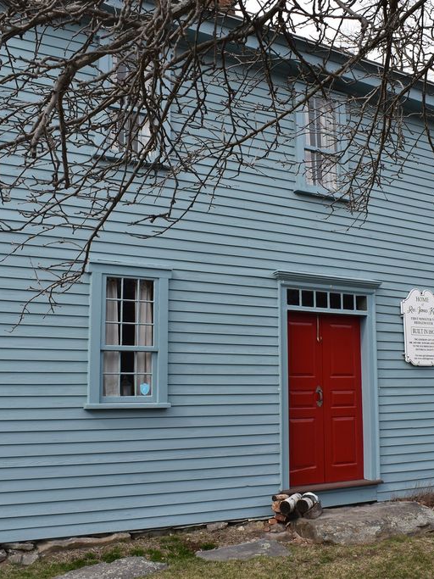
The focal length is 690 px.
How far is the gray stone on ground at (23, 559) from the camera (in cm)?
658.6
